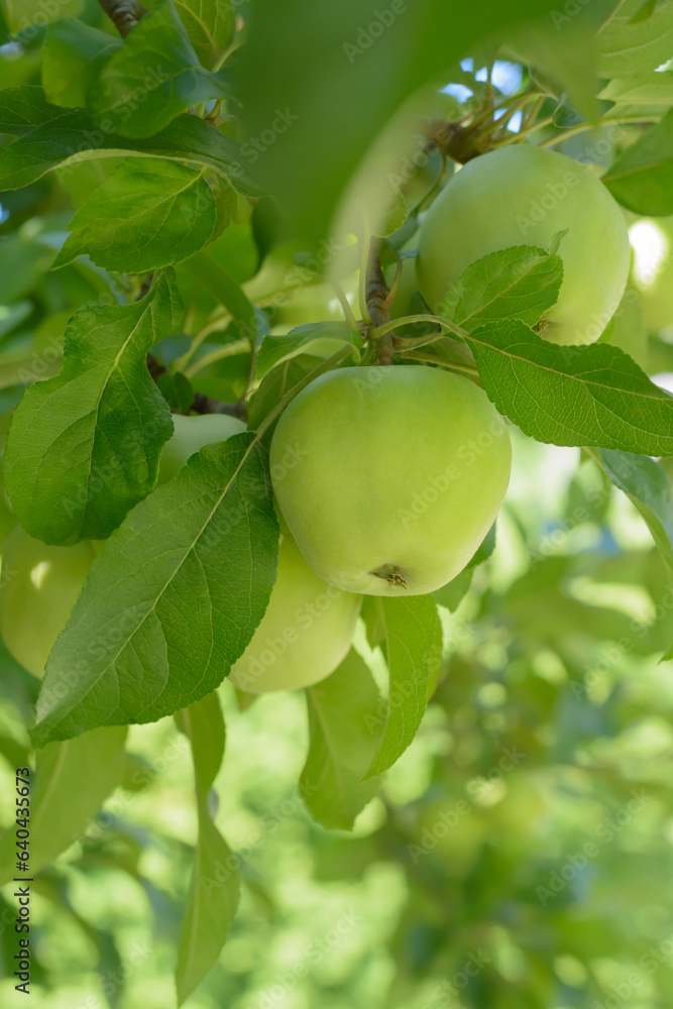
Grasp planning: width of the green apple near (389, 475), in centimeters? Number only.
6.9
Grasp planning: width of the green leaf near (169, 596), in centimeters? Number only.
5.0
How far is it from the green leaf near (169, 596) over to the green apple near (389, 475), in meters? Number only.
0.074
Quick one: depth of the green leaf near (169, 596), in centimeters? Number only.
37.9
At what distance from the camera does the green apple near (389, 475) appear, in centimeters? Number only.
37.1
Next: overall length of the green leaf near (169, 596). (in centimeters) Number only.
10.8
